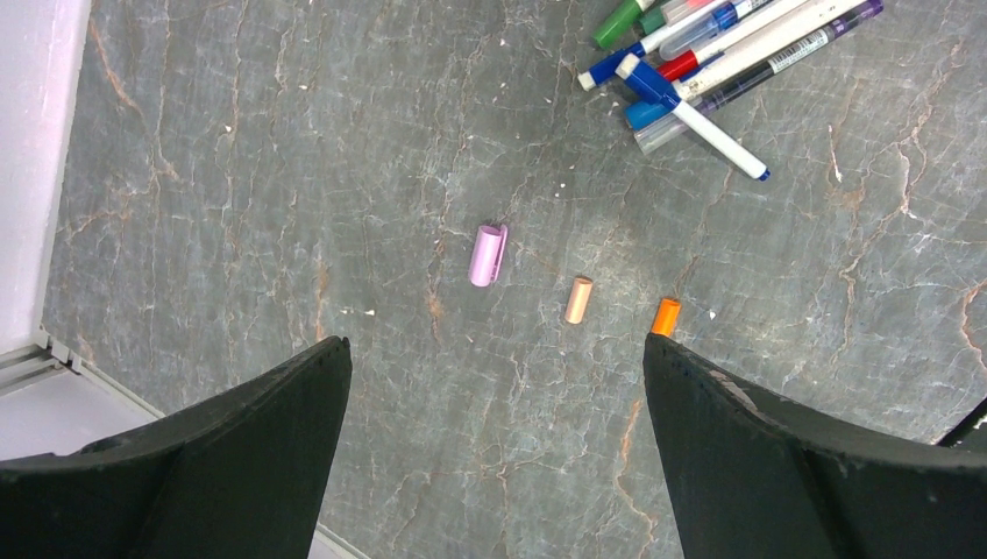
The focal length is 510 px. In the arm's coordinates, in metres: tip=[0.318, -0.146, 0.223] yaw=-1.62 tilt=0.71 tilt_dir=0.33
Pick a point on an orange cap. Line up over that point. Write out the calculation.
Orange cap: at (662, 319)
Where the gripper would land: (590, 238)
Error right in the image ≈ 0.052 m
Error up in the image ≈ -0.052 m
Image right, in the arm's axes = (cos(yaw), sin(yaw)) = (cos(-1.62), sin(-1.62)) = (-0.049, -0.999)
Image up, in the arm's axes = (-sin(yaw), cos(yaw)) = (0.999, -0.049)
Move = error right · image right + error up · image up = 0.052 · (-0.049, -0.999) + (-0.052) · (0.999, -0.049) = (-0.054, -0.049) m
New position = tip + move = (0.318, -0.146) + (-0.054, -0.049) = (0.264, -0.195) m
Distance to move = √((-0.054)² + (-0.049)²) = 0.073 m
Lined up before the move (within 0.02 m)? 0.073 ≥ 0.02, so no
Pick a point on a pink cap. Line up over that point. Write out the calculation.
Pink cap: at (491, 238)
Where the gripper would land: (590, 238)
Error right in the image ≈ -0.063 m
Error up in the image ≈ 0.001 m
Image right, in the arm's axes = (cos(yaw), sin(yaw)) = (cos(-1.62), sin(-1.62)) = (-0.049, -0.999)
Image up, in the arm's axes = (-sin(yaw), cos(yaw)) = (0.999, -0.049)
Move = error right · image right + error up · image up = -0.063 · (-0.049, -0.999) + 0.001 · (0.999, -0.049) = (0.004, 0.063) m
New position = tip + move = (0.318, -0.146) + (0.004, 0.063) = (0.322, -0.083) m
Distance to move = √(0.004² + 0.063²) = 0.063 m
Lined up before the move (within 0.02 m)? 0.063 ≥ 0.02, so no
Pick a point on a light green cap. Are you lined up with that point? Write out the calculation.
Light green cap: at (608, 37)
Where the gripper would land: (590, 238)
Error right in the image ≈ 0.008 m
Error up in the image ≈ 0.126 m
Image right, in the arm's axes = (cos(yaw), sin(yaw)) = (cos(-1.62), sin(-1.62)) = (-0.049, -0.999)
Image up, in the arm's axes = (-sin(yaw), cos(yaw)) = (0.999, -0.049)
Move = error right · image right + error up · image up = 0.008 · (-0.049, -0.999) + 0.126 · (0.999, -0.049) = (0.125, -0.014) m
New position = tip + move = (0.318, -0.146) + (0.125, -0.014) = (0.443, -0.160) m
Distance to move = √(0.125² + (-0.014)²) = 0.126 m
Lined up (within 0.02 m)? 0.126 ≥ 0.02, so no
